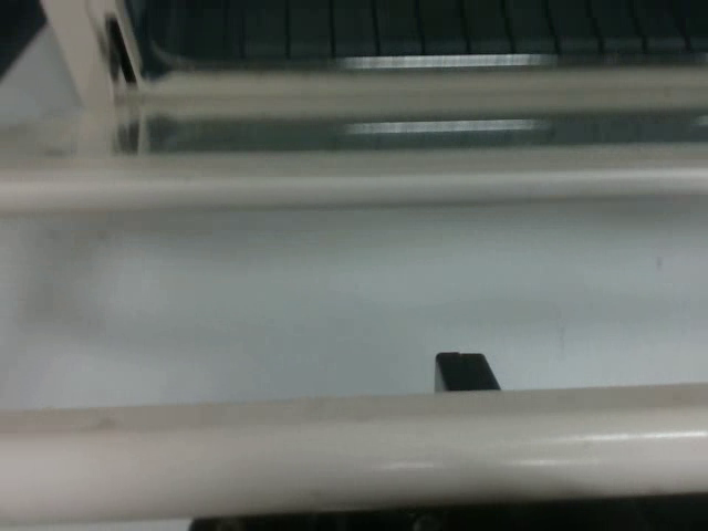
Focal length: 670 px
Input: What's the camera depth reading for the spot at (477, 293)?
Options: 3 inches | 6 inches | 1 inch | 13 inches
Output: 13 inches
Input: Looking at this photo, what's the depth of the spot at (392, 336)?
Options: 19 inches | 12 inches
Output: 12 inches
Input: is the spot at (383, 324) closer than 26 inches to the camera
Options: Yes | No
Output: Yes
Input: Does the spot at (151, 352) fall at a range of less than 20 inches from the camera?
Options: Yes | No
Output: Yes
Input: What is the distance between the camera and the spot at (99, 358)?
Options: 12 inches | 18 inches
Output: 12 inches
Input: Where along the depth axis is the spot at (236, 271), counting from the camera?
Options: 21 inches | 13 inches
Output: 13 inches
